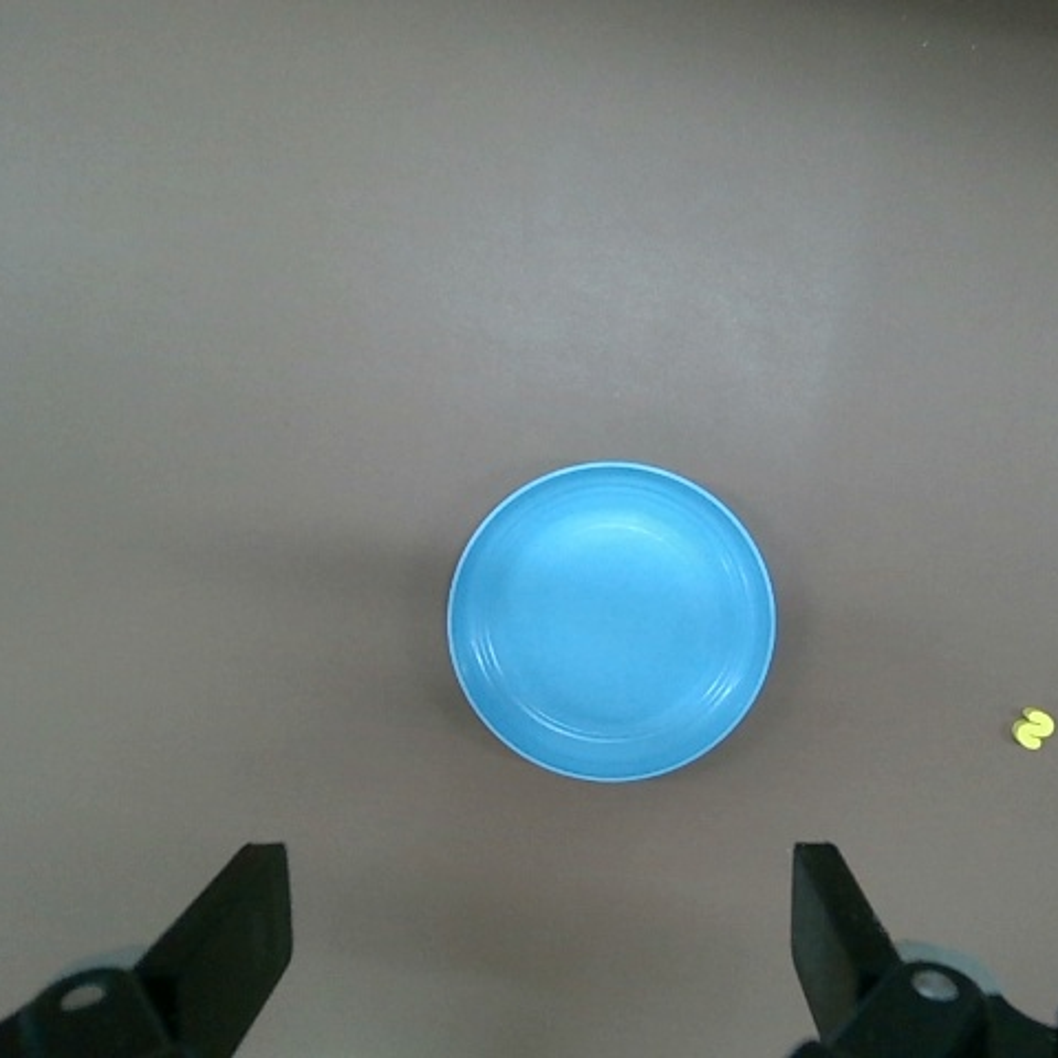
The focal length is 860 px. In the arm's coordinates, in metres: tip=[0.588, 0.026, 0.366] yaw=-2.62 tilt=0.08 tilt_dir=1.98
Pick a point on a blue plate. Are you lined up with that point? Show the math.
Blue plate: pixel (609, 620)
Spot straight below the gripper: (585, 542)
Offset right in the picture: about 0.014 m
Offset up in the picture: about -0.050 m
Picture right, in the arm's axes = (cos(yaw), sin(yaw)) = (cos(-2.62), sin(-2.62)) = (-0.867, -0.498)
Picture up, in the arm's axes = (-sin(yaw), cos(yaw)) = (0.498, -0.867)
Move = offset right * picture right + offset up * picture up = 0.014 * (-0.867, -0.498) + (-0.050) * (0.498, -0.867) = (-0.037, 0.036) m
Target = tip + move = (0.588, 0.026) + (-0.037, 0.036) = (0.551, 0.062) m
Length of the move = sqrt((-0.037)^2 + 0.036^2) = 0.052 m
Lined up (within 0.02 m)? 0.052 >= 0.02, so no
